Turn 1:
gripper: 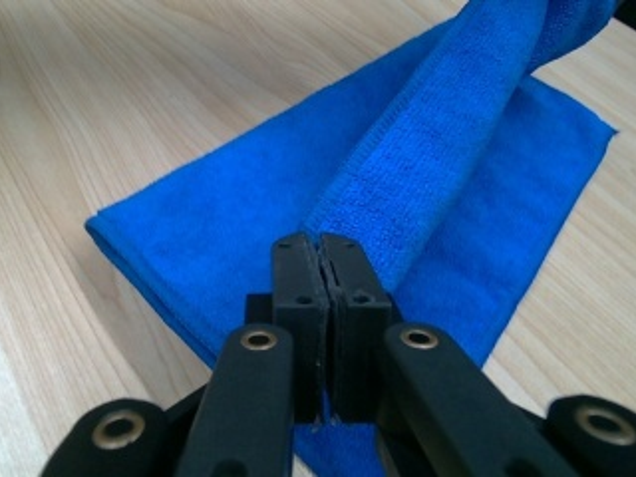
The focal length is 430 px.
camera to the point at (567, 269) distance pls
22.1 cm.
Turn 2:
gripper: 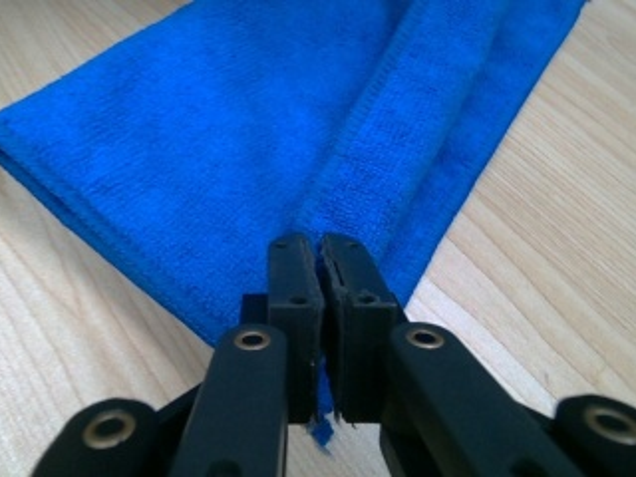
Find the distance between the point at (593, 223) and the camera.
18.1 cm.
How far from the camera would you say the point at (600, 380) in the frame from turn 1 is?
18.9 cm.
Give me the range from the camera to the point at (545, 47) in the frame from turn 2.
22.9 cm.
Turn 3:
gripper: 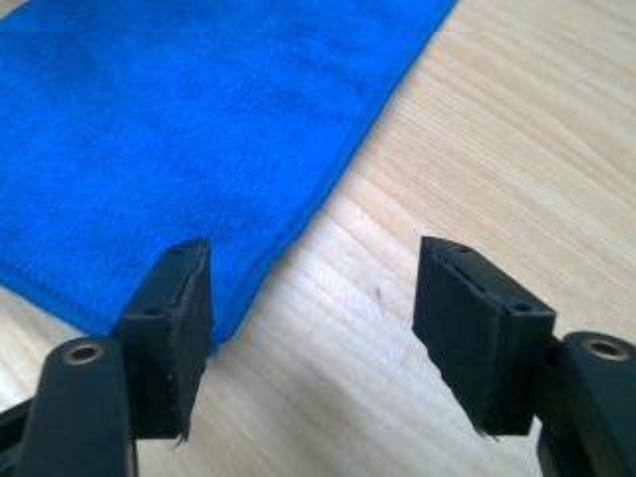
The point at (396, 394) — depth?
13.6 cm.
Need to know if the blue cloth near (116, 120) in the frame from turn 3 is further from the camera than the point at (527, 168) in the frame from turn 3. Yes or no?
No.
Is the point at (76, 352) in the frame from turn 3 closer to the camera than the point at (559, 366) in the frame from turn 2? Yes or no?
Yes.
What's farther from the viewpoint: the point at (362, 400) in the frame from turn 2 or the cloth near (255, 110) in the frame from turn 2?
The cloth near (255, 110) in the frame from turn 2.
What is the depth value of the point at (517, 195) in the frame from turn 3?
18.5 cm.
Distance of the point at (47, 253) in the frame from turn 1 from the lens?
15.9 cm.
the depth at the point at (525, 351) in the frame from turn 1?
18.9 cm.
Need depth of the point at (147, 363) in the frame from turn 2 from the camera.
11.7 cm.
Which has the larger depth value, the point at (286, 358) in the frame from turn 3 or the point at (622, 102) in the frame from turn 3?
The point at (622, 102) in the frame from turn 3.
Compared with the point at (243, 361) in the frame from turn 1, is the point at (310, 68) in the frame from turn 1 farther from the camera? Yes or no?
Yes.
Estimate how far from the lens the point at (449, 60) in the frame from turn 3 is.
22.3 cm.
